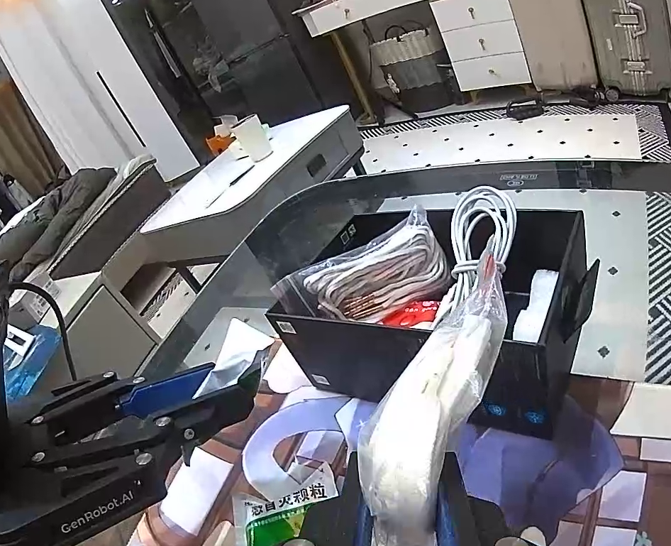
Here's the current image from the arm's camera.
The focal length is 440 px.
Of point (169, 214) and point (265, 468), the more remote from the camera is point (169, 214).
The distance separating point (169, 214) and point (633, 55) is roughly 1.80 meters.
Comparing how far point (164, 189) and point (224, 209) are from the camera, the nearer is point (224, 209).
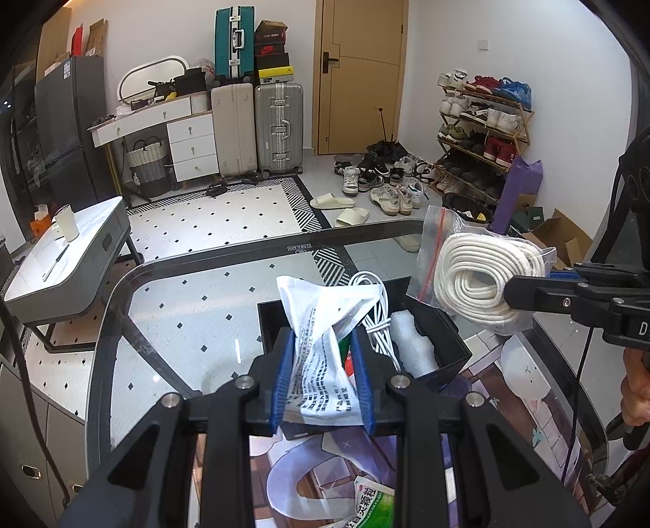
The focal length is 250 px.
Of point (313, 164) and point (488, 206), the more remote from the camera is point (313, 164).
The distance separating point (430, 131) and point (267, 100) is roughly 1.44 meters.
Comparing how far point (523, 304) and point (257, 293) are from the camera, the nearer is point (523, 304).
